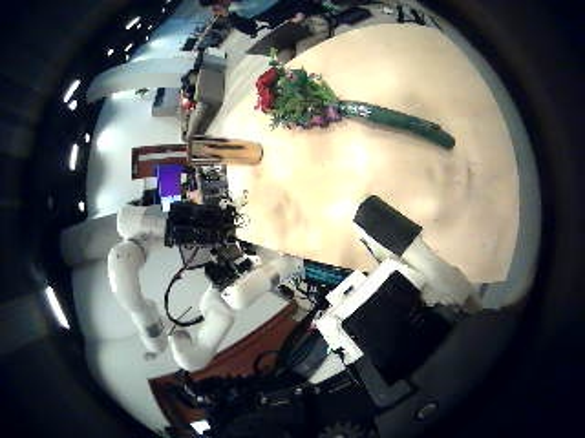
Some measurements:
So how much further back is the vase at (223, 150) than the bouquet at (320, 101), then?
6.0 inches.
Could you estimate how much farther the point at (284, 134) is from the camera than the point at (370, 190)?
5.4 inches.
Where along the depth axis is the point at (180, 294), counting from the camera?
55.6 inches.
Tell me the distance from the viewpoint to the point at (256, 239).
27.6 inches.
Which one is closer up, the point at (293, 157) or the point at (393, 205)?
The point at (393, 205).
